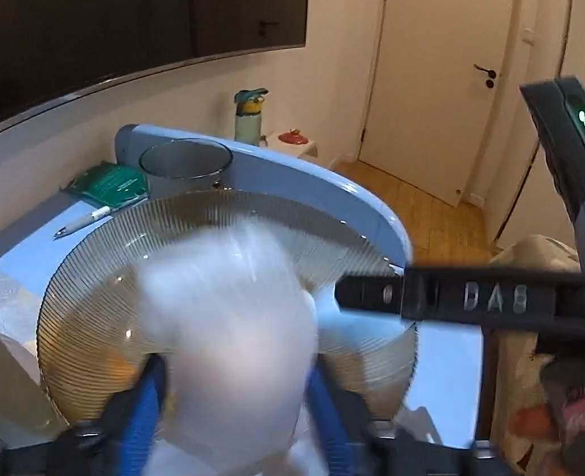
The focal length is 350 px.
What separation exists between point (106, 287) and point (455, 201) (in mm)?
2526

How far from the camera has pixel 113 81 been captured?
0.344 meters

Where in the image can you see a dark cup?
(186, 172)

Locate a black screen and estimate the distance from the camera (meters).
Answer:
(67, 19), 0.249 meters

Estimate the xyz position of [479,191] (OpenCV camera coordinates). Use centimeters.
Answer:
(138.3, -36.4, 228.1)

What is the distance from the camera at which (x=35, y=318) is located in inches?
9.78

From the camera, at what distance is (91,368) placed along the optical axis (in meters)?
0.203

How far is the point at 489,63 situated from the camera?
172.4 cm

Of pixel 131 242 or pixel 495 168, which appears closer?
pixel 131 242

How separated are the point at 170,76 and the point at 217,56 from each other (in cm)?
11.0

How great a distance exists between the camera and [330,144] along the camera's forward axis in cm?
187.2

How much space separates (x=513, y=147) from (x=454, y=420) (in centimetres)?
223.1

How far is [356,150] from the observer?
246.1 cm

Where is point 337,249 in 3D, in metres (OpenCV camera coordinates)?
(0.042, 0.011, 0.324)

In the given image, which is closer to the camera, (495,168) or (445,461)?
(445,461)

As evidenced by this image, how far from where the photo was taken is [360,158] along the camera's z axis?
2579 mm

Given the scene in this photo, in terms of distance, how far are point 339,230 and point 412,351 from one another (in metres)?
0.140

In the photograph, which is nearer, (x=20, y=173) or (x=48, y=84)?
(x=48, y=84)

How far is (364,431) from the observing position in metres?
0.077
